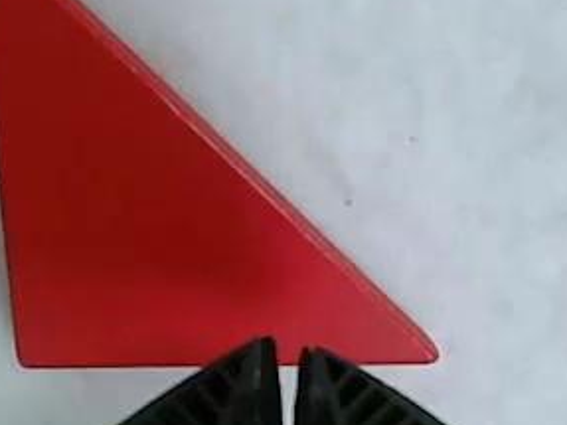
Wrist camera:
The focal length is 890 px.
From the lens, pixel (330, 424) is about 11.2 centimeters away.
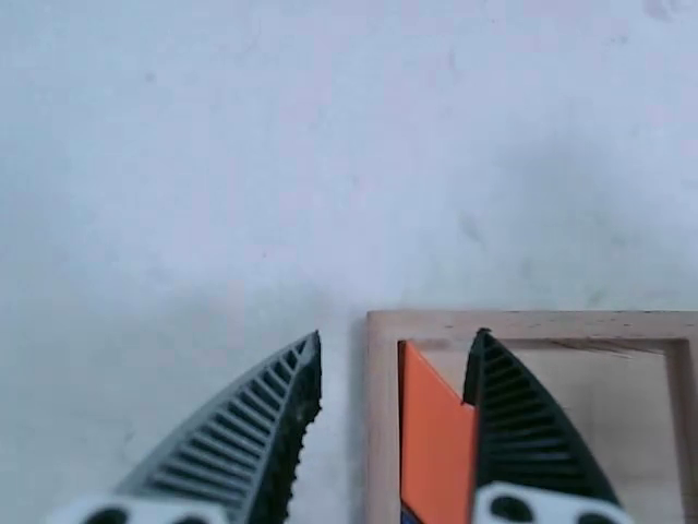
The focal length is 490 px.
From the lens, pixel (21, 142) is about 18.2 centimeters away.
